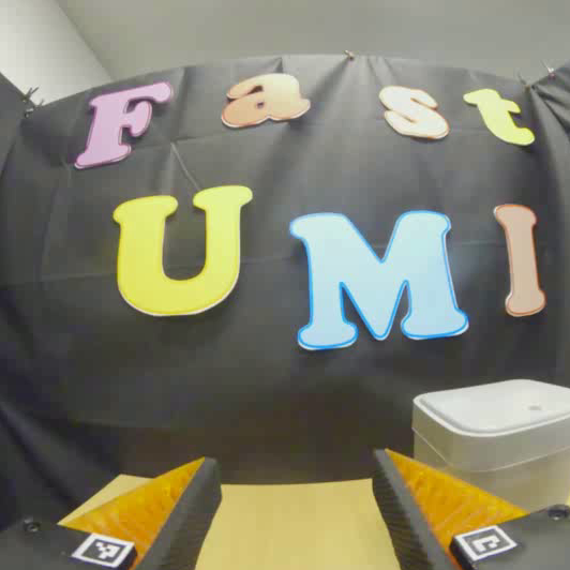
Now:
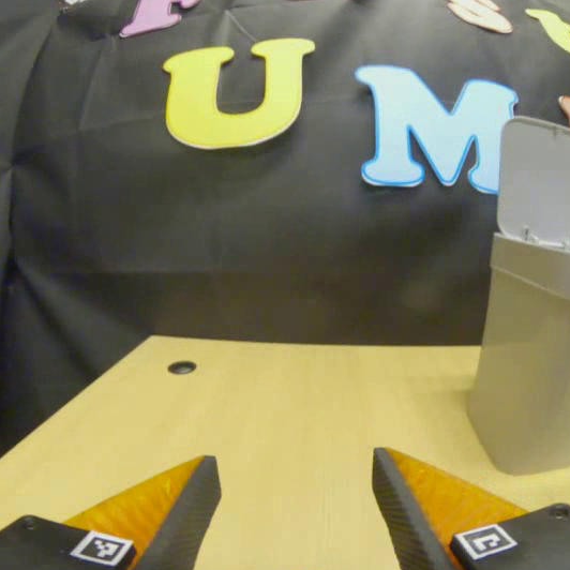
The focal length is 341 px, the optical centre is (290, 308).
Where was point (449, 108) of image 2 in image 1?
[381, 254]
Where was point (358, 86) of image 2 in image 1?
[293, 241]
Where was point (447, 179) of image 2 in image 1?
[380, 334]
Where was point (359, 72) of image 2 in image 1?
[293, 225]
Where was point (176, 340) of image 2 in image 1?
[143, 479]
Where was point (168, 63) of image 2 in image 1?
[118, 212]
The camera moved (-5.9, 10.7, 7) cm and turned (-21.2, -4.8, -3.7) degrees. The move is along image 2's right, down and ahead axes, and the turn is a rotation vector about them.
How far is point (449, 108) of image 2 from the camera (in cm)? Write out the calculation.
Same point in image 1: (381, 254)
Lens distortion: too large to triangulate
Estimated depth ≈ 56.2 cm
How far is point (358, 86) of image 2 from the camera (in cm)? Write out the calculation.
Same point in image 1: (293, 241)
Lens distortion: too large to triangulate
Estimated depth ≈ 56.8 cm
